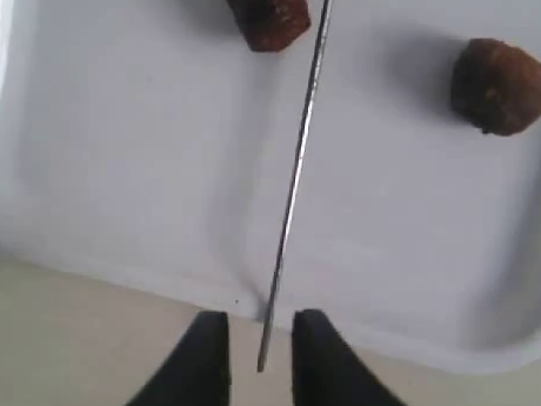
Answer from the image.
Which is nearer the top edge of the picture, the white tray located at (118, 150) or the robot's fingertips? the white tray located at (118, 150)
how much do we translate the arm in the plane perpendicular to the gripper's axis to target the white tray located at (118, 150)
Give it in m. left: 0.044m, up: 0.022m
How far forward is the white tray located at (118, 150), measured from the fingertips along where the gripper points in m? 0.075m
